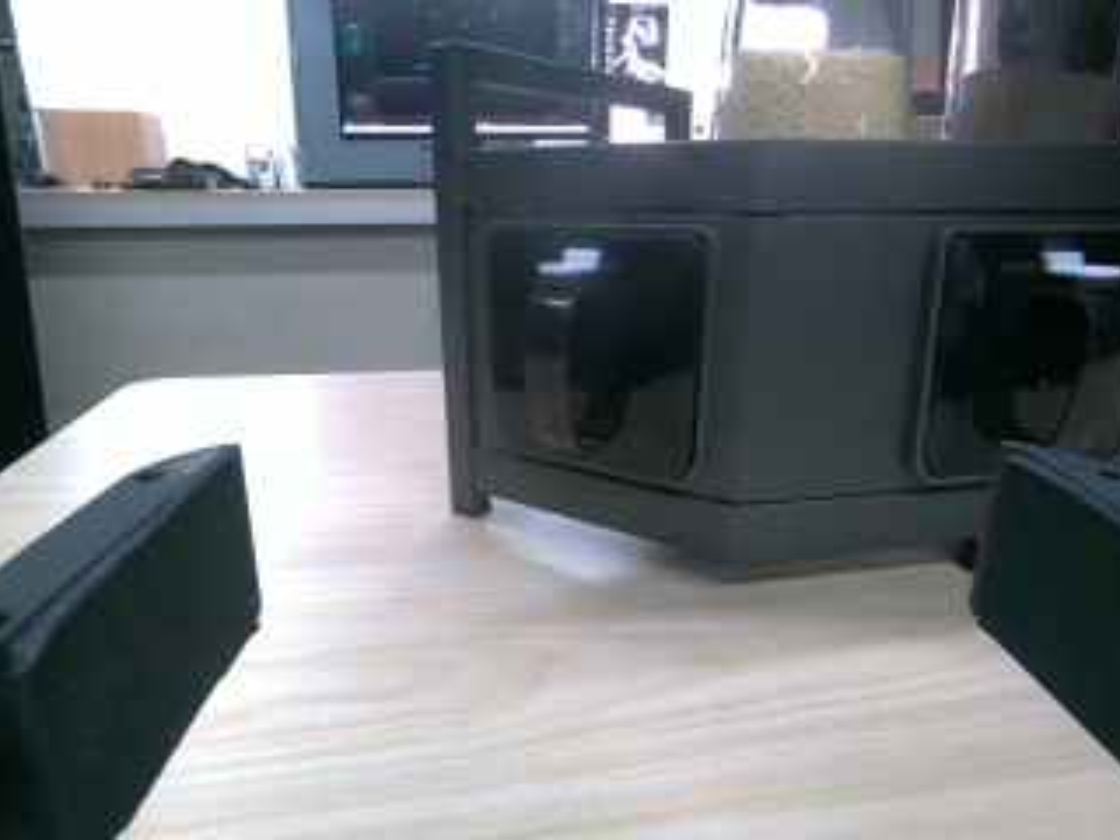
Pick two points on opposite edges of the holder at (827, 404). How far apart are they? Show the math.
Physical size ≈ 10.6 cm
Edge pixels: (817, 553), (867, 144)
Size in pixels = √((867 - 817)² + (553 - 144)²) = 412 px
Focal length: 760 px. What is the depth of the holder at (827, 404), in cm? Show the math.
Depth = focal length × physical size / size in pixels = 760 × 10.6 / 412 = 19.6 cm
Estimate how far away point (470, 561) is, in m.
0.226
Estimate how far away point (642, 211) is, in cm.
19.4
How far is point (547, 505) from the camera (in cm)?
23.6
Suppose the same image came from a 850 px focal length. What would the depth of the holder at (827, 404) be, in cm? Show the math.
Depth = focal length × physical size / size in pixels = 850 × 10.6 / 412 = 21.9 cm
